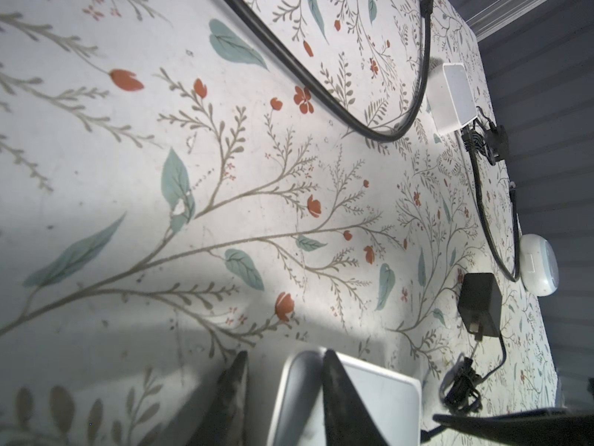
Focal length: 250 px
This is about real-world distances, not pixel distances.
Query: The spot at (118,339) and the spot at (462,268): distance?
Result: About 31.7 centimeters.
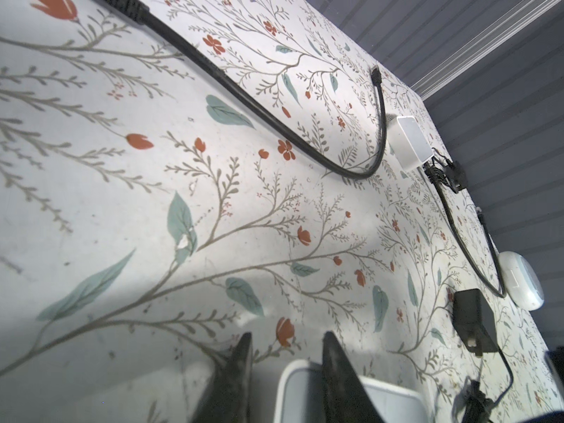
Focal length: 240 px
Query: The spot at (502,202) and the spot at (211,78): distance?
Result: About 70.2 centimeters.
